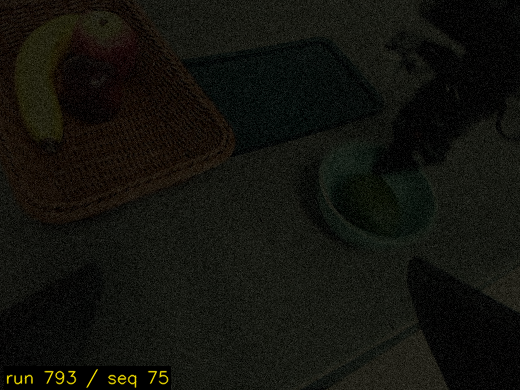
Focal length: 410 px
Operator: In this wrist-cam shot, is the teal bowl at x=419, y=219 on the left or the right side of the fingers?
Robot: My answer: right.
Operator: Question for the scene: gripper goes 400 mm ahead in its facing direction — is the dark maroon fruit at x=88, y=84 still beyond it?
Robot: no
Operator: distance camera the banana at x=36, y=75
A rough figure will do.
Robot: Close to 412 mm.
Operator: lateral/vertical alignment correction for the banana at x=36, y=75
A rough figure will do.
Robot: Shift it 218 mm left and 16 mm up.
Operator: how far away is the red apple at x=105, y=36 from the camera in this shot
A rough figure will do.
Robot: 431 mm or so.
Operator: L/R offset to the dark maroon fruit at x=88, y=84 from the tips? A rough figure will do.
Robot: 165 mm left or so.
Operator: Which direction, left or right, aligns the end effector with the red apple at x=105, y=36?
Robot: From what I can see, left.
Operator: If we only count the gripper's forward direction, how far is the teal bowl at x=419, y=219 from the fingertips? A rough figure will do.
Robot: I'd say 284 mm.
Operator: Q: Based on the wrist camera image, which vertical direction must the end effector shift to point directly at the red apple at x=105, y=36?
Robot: Shift up.
